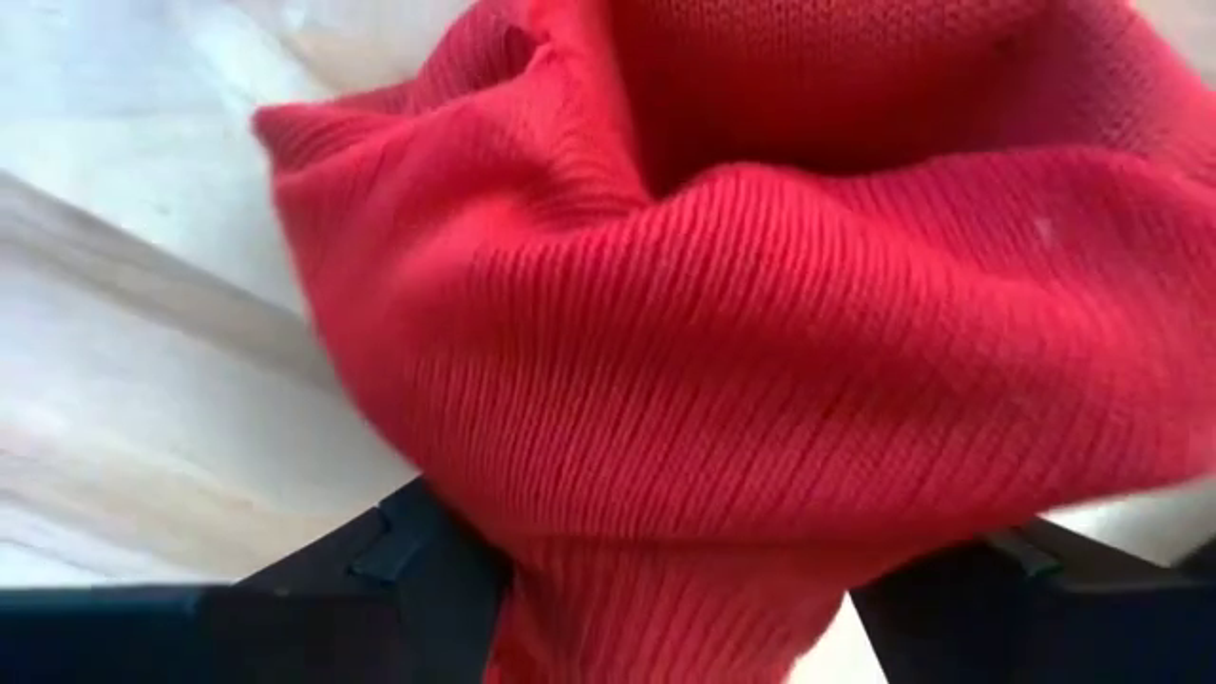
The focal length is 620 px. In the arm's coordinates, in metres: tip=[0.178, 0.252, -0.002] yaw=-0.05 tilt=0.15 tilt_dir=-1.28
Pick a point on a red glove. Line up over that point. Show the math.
Red glove: pixel (760, 285)
Spot straight below the gripper: (678, 447)
Error right in the picture ~ 0.001 m
Error up in the picture ~ 0.046 m
Picture right, in the arm's axes = (cos(yaw), sin(yaw)) = (cos(-0.05), sin(-0.05)) = (0.999, -0.050)
Picture up, in the arm's axes = (-sin(yaw), cos(yaw)) = (0.050, 0.999)
Move = error right * picture right + error up * picture up = 0.001 * (0.999, -0.050) + 0.046 * (0.050, 0.999) = (0.003, 0.046) m
Target = tip + move = (0.178, 0.252) + (0.003, 0.046) = (0.181, 0.298) m
Distance to move = sqrt(0.003**2 + 0.046**2) = 0.046 m
Lined up already (within 0.02 m)? 0.046 >= 0.02, so no
